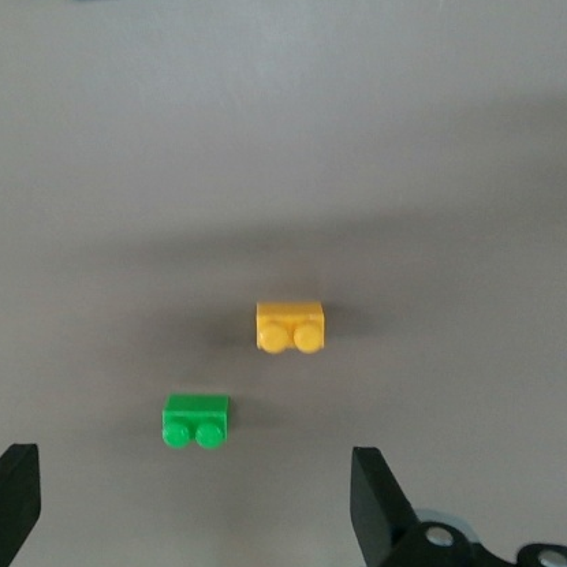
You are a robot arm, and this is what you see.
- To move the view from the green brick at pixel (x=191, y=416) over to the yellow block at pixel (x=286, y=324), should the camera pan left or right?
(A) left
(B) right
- B
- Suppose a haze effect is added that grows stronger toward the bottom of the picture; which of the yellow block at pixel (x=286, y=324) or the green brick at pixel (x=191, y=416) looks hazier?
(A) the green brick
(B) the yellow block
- A
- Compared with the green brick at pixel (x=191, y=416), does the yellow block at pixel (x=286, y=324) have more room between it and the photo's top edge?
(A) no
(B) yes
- A
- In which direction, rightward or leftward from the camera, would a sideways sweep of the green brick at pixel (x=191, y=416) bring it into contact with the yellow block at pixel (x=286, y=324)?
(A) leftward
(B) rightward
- B
